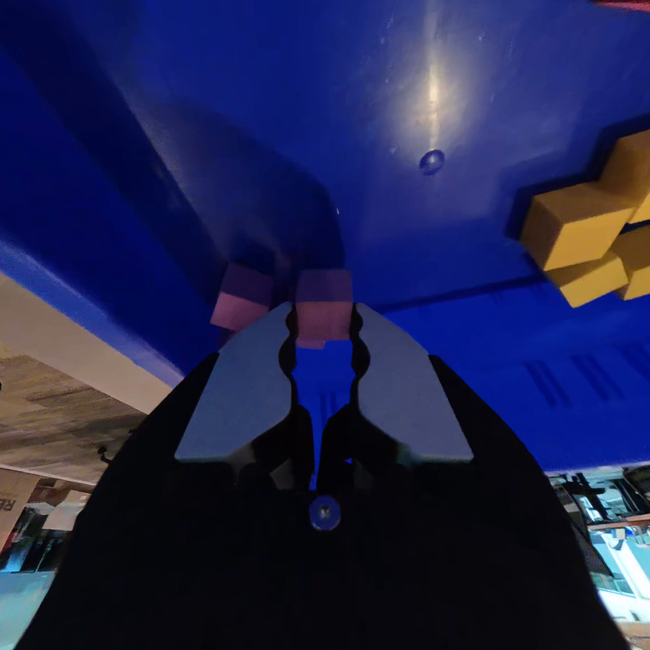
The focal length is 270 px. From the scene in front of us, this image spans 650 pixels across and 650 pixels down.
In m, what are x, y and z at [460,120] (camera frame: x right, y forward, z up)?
(0.052, 0.104, 0.078)

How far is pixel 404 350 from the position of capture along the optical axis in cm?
9.6

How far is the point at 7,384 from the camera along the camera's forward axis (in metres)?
1.521

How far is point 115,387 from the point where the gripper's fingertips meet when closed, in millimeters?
216

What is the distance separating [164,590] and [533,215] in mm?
177

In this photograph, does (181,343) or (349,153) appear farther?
(181,343)

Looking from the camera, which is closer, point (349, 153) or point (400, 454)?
point (400, 454)

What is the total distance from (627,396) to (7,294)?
1.084 feet

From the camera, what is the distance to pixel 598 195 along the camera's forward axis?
0.116 metres

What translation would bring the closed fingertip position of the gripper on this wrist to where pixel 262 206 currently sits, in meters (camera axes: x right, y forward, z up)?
(-0.028, -0.021, 0.046)

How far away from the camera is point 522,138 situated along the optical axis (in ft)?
0.360

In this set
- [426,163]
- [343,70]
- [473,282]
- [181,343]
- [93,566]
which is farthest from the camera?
[473,282]

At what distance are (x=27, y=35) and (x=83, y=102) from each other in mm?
17

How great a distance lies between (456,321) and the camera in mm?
171

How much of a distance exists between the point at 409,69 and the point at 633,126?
96 millimetres

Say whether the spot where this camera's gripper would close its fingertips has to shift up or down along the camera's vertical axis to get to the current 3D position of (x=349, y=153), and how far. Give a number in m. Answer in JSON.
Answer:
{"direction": "up", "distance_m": 0.061}

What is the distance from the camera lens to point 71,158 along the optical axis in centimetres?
9.8

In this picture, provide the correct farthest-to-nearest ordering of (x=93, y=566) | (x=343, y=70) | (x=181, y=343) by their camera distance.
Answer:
(x=181, y=343)
(x=343, y=70)
(x=93, y=566)

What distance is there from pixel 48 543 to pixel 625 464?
18.022ft

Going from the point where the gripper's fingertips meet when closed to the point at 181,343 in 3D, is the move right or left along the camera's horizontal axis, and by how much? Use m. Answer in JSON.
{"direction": "left", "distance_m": 0.074}

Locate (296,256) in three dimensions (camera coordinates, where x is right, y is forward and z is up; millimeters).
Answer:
(-15, 146, 37)

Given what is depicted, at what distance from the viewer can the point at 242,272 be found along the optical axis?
14.2 cm

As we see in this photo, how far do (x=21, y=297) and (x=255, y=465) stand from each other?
19.3 centimetres

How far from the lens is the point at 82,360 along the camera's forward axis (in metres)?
0.207

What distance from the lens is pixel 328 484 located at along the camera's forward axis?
110mm

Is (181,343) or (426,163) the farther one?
(181,343)

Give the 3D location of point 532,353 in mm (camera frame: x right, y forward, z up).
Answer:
(115, 151, -16)
